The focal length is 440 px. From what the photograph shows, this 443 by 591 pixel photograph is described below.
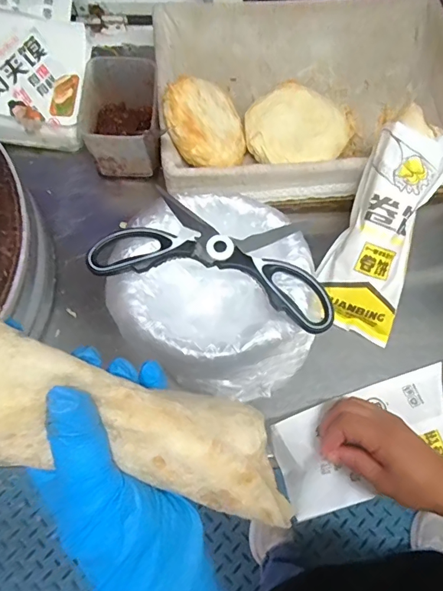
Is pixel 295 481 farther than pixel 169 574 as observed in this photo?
Yes

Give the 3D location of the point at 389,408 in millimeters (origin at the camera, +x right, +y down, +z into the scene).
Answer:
(163, 109, 432)

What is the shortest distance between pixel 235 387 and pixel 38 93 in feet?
1.326

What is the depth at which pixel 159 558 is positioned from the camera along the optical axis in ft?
0.751

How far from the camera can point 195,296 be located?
1.468 ft

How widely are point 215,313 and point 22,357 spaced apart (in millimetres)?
248

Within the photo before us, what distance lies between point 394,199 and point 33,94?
0.418 m

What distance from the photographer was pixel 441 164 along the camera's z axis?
0.419 m

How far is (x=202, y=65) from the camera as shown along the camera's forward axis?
0.562 metres

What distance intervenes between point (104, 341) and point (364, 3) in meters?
0.515

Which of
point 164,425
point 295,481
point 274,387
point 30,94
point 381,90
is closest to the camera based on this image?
point 164,425

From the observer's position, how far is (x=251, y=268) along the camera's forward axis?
38.5cm

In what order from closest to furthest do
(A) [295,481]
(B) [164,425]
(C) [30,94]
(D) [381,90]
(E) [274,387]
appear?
(B) [164,425], (A) [295,481], (E) [274,387], (C) [30,94], (D) [381,90]

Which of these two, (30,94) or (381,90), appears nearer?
(30,94)

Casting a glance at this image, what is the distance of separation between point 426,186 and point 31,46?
456mm

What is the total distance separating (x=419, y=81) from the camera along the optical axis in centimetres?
54.7

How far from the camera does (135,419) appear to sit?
21.6 cm

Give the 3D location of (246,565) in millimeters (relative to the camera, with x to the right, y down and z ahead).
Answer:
(61, 653, 1073)

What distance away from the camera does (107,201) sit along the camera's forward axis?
0.524 m

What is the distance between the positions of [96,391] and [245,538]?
41.23 inches

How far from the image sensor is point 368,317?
449 millimetres

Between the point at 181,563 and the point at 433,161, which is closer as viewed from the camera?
the point at 181,563

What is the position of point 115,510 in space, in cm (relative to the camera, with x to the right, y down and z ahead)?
(-5.2, 10.5, 21.7)
